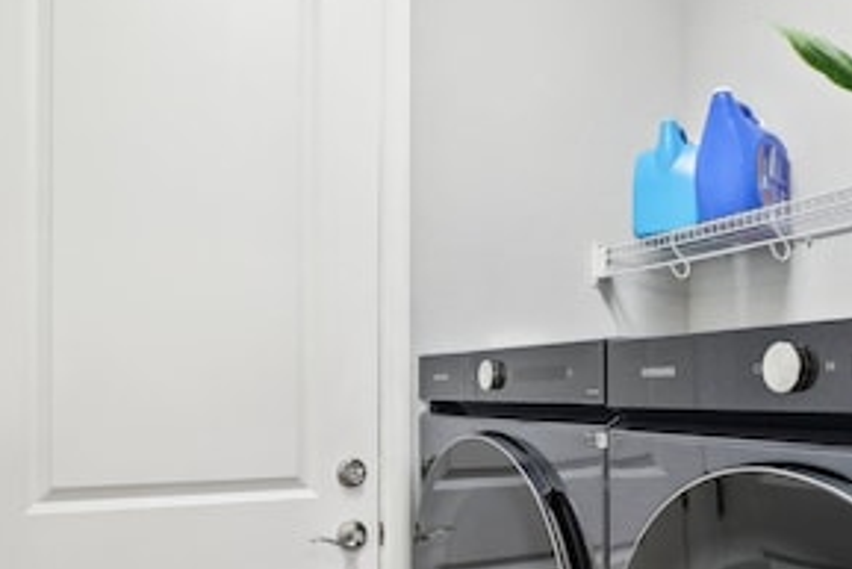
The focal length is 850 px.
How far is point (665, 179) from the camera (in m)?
2.014
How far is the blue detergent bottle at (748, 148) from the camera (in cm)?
182.5
